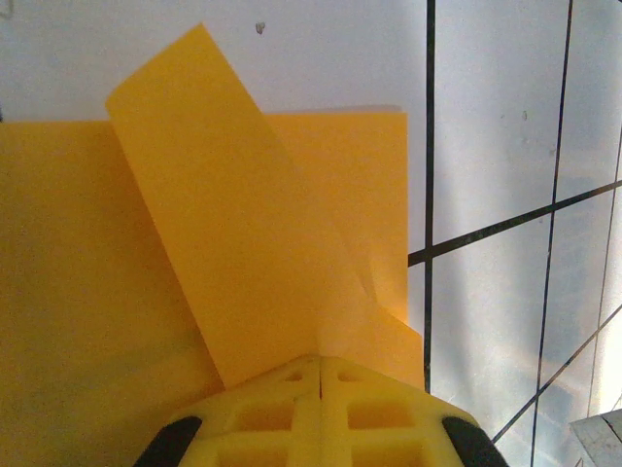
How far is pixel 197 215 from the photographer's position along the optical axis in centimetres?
6.5

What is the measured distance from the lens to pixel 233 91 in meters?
0.064

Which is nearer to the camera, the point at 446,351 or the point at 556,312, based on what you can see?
the point at 446,351

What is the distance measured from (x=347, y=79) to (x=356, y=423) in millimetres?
73

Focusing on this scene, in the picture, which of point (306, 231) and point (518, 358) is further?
point (518, 358)

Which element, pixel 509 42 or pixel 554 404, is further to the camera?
pixel 554 404

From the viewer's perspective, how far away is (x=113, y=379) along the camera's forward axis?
2.55 inches

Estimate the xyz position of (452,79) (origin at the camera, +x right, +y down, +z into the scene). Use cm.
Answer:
(4.3, -4.7, 11.4)

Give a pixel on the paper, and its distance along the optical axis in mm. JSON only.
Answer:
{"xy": [97, 292], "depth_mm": 61}

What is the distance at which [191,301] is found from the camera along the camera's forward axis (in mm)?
68

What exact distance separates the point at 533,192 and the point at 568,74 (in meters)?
0.057

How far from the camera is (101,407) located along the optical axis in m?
0.064

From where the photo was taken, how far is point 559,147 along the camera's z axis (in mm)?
174

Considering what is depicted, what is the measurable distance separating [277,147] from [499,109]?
0.100 m

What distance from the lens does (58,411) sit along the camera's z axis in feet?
0.198

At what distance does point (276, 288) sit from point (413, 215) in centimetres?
5.3

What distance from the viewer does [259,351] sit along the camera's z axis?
7.7 cm

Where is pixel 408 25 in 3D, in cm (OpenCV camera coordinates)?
(2.6, -5.4, 9.9)
